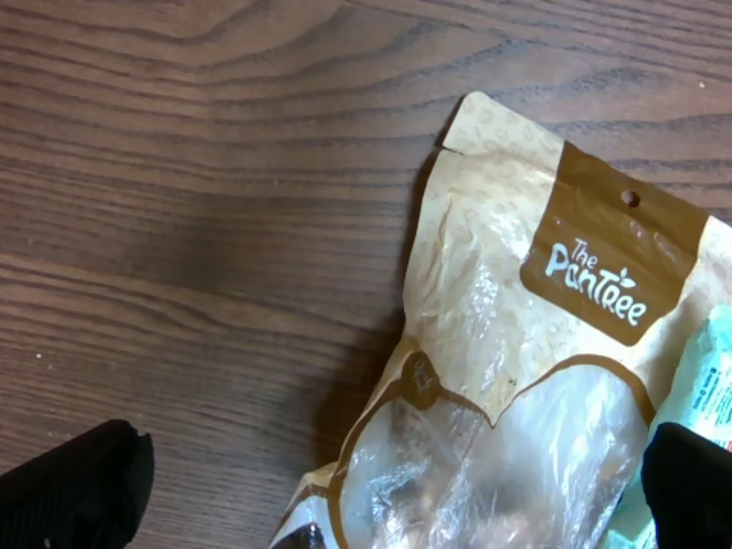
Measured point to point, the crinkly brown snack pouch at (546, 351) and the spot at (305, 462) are 4.7 inches apart.
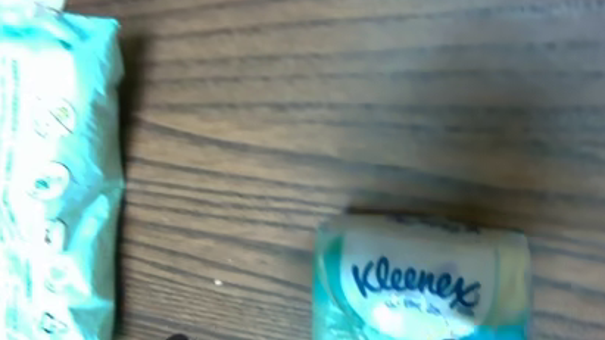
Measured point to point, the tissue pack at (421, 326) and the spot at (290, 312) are 2.2 inches apart.
